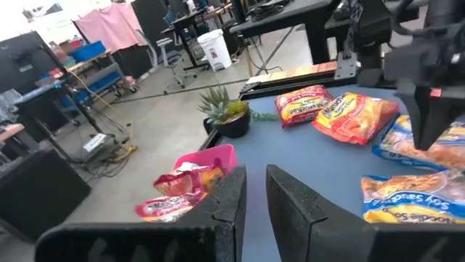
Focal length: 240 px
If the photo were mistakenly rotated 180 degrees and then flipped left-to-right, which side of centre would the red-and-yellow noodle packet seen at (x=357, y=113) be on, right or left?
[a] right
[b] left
[a] right
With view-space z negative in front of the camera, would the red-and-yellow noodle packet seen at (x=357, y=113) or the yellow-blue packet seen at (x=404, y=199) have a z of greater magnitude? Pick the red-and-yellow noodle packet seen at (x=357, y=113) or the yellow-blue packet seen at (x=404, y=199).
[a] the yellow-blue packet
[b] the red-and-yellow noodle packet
[b] the red-and-yellow noodle packet
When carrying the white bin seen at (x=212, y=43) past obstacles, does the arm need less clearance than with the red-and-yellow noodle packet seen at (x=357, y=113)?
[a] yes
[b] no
[b] no
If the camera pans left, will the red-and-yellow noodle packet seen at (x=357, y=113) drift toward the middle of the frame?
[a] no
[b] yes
[a] no
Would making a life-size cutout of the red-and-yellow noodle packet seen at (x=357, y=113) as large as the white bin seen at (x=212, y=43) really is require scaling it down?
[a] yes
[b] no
[b] no
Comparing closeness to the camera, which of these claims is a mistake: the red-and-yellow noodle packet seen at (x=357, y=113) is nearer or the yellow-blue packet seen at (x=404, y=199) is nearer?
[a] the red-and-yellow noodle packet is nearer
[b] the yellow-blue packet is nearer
[a] the red-and-yellow noodle packet is nearer
